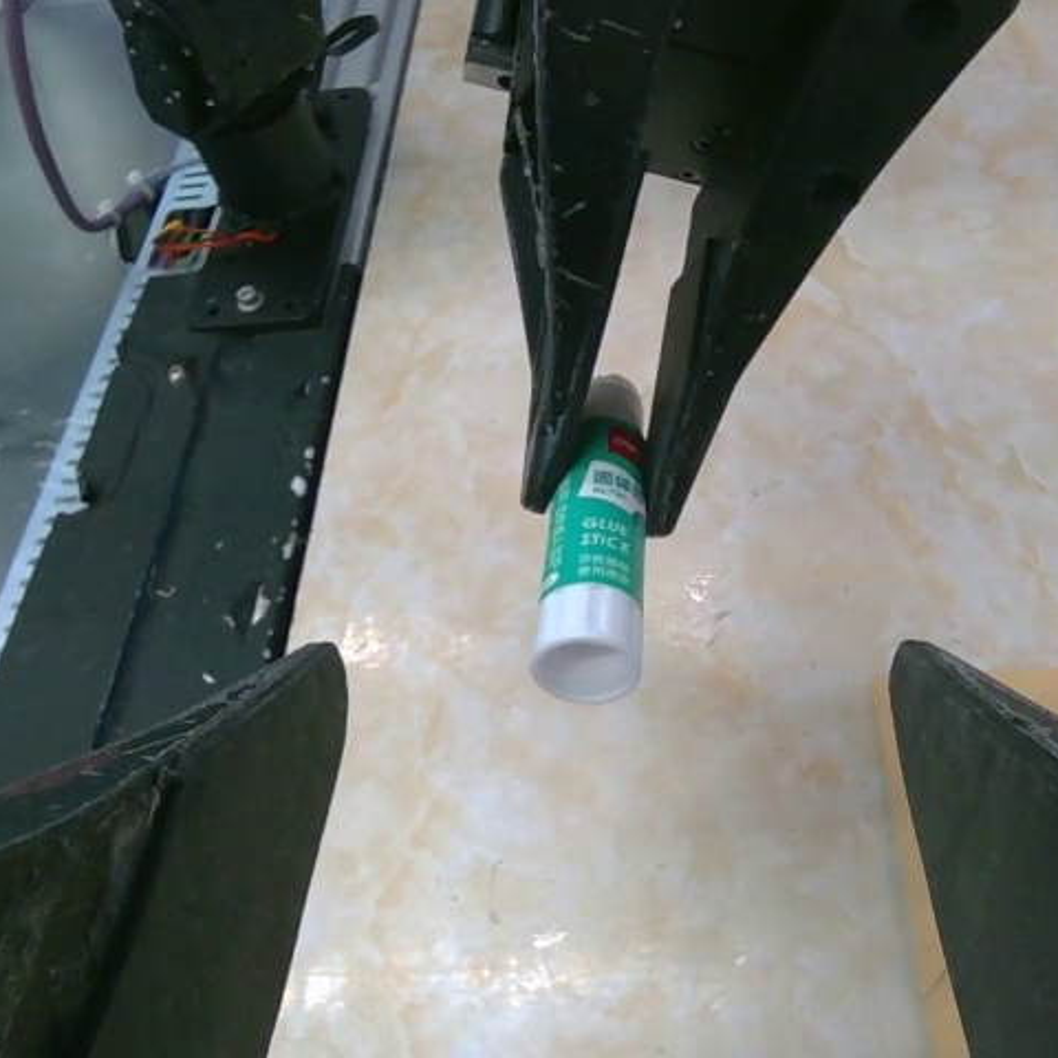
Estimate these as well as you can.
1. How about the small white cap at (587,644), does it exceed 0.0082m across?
yes
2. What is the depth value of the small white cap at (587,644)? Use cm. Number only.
16.0
